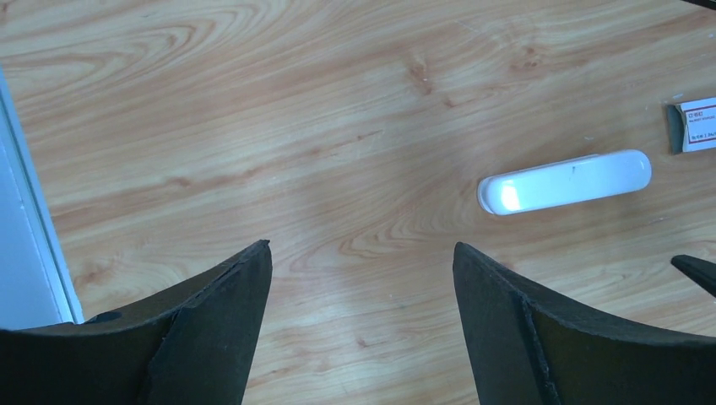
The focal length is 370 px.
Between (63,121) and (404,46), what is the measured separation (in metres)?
0.284

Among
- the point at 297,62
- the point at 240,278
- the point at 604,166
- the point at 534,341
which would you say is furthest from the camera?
the point at 297,62

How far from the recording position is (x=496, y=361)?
0.329ft

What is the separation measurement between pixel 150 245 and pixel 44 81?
0.519ft

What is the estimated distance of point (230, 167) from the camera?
0.296 meters

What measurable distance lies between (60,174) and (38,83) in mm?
75

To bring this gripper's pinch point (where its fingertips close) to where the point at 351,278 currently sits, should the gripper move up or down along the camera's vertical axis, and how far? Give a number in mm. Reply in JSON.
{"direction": "down", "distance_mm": 42}

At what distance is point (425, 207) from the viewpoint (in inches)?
11.69

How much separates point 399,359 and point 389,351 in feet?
0.035

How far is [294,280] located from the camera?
0.299 m

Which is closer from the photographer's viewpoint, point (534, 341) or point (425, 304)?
point (534, 341)

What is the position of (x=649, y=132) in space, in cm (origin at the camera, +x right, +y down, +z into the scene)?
(23.3, -6.0, 29.4)

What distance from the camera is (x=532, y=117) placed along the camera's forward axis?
0.294 meters

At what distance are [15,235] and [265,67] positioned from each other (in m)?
0.247

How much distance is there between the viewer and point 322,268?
29.9 cm

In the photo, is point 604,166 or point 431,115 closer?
point 604,166

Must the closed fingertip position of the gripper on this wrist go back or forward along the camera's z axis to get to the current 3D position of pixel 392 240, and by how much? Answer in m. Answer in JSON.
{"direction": "forward", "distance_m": 0.149}

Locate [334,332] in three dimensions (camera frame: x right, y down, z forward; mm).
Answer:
(-25, 105, 301)

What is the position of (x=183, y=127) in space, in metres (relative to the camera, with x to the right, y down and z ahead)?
(-0.147, -0.064, 0.295)

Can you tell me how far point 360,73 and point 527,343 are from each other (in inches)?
10.03

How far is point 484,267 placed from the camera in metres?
0.112

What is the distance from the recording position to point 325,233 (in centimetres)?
29.8

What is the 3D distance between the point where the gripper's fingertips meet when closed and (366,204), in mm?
149

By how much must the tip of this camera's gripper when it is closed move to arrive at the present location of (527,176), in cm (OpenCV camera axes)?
(11.3, -3.8, 10.0)

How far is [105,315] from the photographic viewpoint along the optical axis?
7.6cm

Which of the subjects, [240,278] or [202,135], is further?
[202,135]

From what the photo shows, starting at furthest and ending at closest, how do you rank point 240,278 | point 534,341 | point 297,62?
1. point 297,62
2. point 240,278
3. point 534,341
